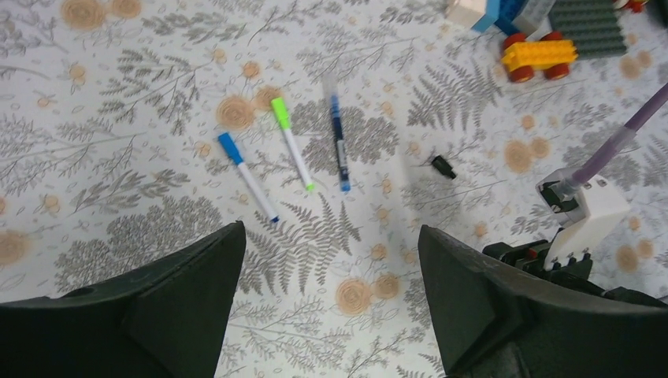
Would a rightward sideways sweep of the gripper, in the camera's view, be the direction that could clip the light blue cap located at (226, 141)?
Answer:
No
Which side of the gripper, from the camera's view, would a correct description put the light blue cap located at (226, 141) on, left or right?
Answer:
Left
